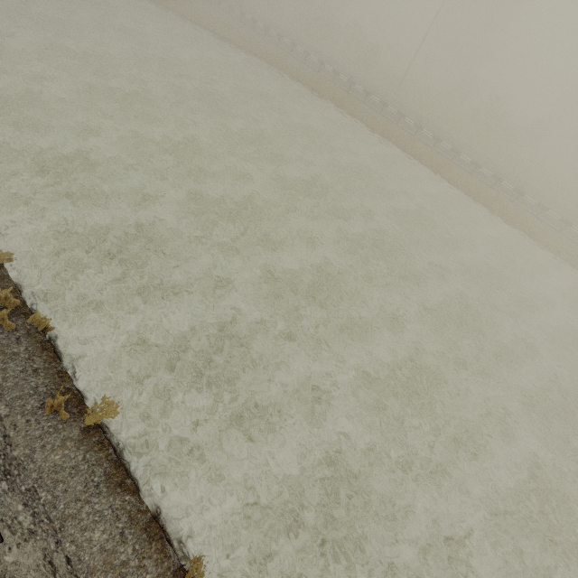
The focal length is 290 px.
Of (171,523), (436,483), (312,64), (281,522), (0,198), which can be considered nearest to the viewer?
(171,523)

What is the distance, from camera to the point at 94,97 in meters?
15.8

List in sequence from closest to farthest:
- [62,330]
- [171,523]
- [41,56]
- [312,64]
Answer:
[171,523], [62,330], [41,56], [312,64]

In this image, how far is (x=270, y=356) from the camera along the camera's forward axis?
9.73m

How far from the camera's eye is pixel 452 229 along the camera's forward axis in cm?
1878

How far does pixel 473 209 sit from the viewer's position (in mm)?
21719

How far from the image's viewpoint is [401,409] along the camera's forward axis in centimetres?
997

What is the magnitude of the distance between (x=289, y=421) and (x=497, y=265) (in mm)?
16549

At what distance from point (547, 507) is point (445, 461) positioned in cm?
357

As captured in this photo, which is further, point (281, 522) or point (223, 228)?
point (223, 228)

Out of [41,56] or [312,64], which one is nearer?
[41,56]

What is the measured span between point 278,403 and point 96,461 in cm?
466

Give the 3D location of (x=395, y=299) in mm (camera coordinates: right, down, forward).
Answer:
(4848, 474, 13203)

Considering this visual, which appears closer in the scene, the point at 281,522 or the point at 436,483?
the point at 281,522

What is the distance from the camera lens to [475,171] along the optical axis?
82.0 ft

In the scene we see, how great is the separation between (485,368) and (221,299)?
11269mm

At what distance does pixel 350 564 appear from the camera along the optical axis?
7023 mm

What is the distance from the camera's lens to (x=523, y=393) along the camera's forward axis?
469 inches

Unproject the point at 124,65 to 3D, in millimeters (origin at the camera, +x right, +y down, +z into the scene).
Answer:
(-10791, -14635, 18922)

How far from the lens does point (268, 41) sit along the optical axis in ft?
101

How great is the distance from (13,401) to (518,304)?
20.8m

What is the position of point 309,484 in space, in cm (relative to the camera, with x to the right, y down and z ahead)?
(55, 528, 780)
